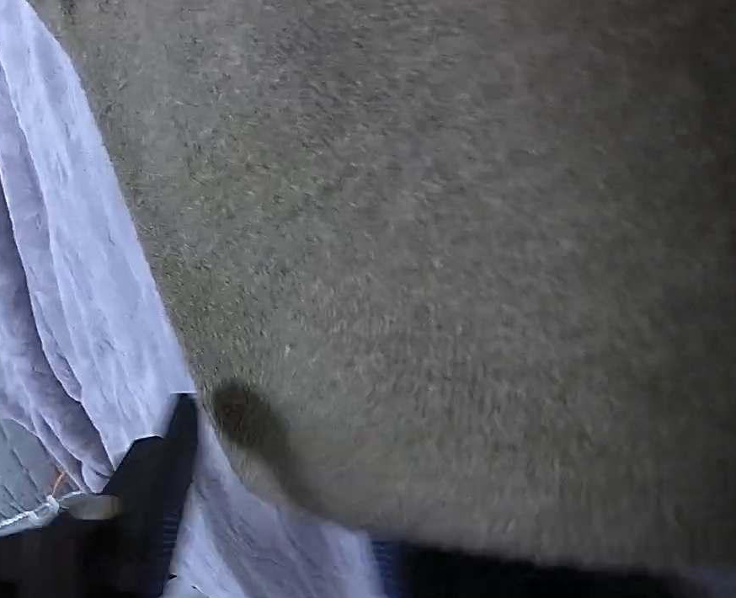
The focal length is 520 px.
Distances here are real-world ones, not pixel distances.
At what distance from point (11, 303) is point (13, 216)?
5.67 inches

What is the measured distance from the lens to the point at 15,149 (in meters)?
0.369

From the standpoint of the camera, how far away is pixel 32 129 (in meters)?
0.276

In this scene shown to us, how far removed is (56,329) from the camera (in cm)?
45.9

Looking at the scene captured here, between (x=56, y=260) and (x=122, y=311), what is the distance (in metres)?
0.143

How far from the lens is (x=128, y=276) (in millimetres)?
242

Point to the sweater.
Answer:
[496,125]

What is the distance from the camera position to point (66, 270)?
0.351 m

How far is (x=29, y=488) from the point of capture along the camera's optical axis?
2.976 feet

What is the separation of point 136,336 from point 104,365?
0.505 ft

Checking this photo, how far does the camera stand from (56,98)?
8.88 inches

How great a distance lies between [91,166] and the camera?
0.221 meters

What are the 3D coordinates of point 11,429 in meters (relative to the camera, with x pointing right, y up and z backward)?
(-0.754, -0.296, -0.899)

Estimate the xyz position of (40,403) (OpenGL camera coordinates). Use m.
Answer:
(-0.422, -0.143, -0.569)
